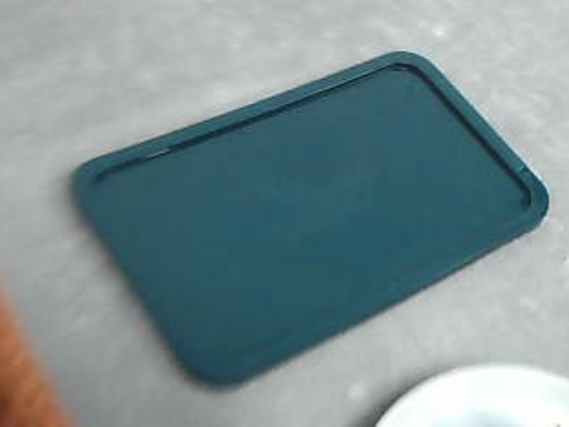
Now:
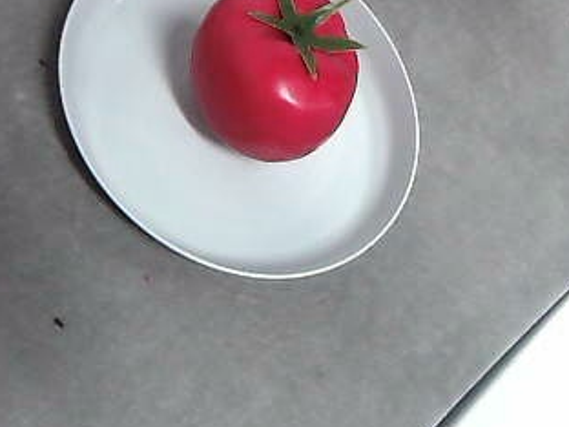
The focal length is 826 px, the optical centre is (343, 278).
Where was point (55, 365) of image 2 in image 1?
out of view
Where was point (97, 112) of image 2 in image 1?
out of view
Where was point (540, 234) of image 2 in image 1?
out of view
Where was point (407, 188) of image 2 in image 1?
out of view
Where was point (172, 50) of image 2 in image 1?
out of view
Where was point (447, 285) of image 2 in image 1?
out of view
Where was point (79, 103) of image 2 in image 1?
out of view
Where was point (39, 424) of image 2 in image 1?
out of view
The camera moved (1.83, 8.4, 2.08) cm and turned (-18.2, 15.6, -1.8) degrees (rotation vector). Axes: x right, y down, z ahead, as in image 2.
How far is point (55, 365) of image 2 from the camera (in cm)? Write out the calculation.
Match in image 1: out of view, so can't triangulate
Depth by eye ≈ 35.3 cm
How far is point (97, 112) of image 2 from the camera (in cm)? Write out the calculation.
Match in image 1: out of view, so can't triangulate
Depth by eye ≈ 38.6 cm
